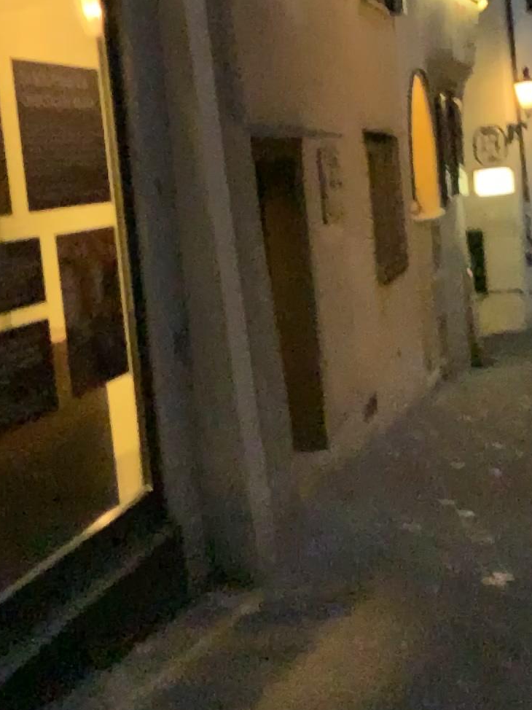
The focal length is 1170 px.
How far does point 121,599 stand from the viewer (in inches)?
176

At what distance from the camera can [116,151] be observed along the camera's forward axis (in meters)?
4.52

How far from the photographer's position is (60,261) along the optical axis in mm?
4122

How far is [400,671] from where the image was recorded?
3987mm

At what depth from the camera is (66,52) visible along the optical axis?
453 cm

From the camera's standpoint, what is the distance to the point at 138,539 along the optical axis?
4646 millimetres

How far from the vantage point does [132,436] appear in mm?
4634

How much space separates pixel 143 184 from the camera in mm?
4713
